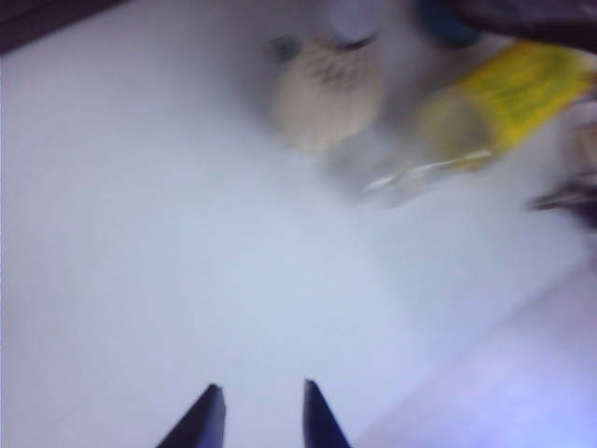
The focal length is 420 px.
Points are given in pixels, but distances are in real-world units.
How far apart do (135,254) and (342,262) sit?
0.13 m

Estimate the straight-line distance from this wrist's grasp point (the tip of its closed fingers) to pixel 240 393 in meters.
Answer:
0.17

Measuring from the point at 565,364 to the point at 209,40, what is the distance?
0.34 metres

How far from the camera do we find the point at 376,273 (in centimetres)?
28.0

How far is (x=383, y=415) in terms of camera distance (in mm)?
266

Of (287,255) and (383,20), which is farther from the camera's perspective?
(383,20)

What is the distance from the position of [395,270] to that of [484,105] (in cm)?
11.5

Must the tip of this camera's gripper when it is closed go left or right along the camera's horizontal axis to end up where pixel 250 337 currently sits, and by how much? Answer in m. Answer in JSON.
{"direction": "left", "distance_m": 0.025}

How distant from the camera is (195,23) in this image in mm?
291

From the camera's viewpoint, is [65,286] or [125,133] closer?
[65,286]

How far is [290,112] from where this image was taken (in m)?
0.26

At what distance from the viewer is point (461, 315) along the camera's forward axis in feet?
0.94

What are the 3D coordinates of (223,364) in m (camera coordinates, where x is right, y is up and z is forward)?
(-0.049, -0.082, 0.251)

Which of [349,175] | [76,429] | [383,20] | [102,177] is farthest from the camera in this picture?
[383,20]

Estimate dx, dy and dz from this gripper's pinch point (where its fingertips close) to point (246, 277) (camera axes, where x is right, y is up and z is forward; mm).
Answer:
(-28, 5, 169)

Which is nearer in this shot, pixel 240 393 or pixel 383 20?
pixel 240 393

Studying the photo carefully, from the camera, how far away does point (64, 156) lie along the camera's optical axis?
0.847 feet

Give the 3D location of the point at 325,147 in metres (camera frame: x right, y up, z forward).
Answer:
(0.012, 0.050, 0.269)

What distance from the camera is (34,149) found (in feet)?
0.84

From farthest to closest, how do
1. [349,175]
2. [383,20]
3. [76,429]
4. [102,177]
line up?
1. [383,20]
2. [349,175]
3. [102,177]
4. [76,429]

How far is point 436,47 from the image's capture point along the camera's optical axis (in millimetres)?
320

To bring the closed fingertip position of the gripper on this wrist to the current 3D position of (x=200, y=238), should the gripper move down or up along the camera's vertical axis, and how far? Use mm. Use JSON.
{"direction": "up", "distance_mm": 30}

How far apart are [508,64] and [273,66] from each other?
0.15 m

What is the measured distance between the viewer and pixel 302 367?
0.26m

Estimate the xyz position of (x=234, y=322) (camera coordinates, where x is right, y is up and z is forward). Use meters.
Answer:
(-0.044, -0.059, 0.257)

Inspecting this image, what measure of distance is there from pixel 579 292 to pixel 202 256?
0.27 meters
